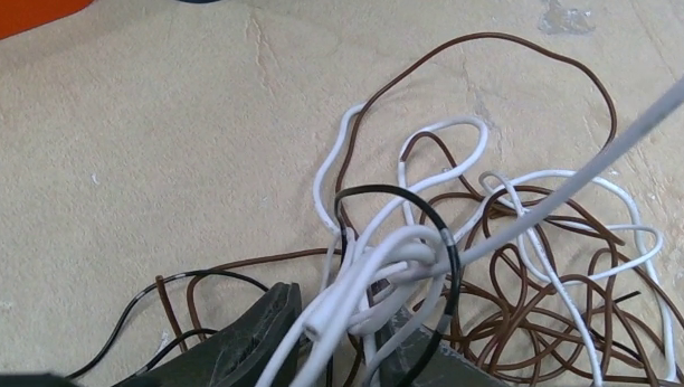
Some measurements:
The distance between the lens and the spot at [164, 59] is 18.5 cm.
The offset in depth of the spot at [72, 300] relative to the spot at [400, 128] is -5.0 cm.
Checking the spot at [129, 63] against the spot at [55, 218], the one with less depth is the spot at [55, 218].
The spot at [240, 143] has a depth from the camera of 17.6 cm.
